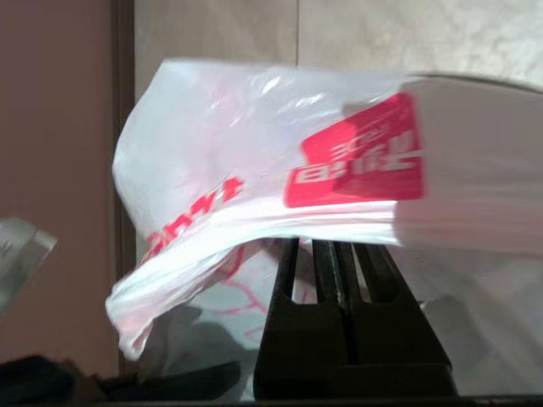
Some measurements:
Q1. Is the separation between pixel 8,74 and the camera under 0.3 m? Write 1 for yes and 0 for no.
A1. 0

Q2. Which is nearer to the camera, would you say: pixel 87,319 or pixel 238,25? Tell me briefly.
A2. Pixel 238,25 is in front.

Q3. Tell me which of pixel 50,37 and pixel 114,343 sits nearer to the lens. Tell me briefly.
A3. Pixel 50,37, it seems.

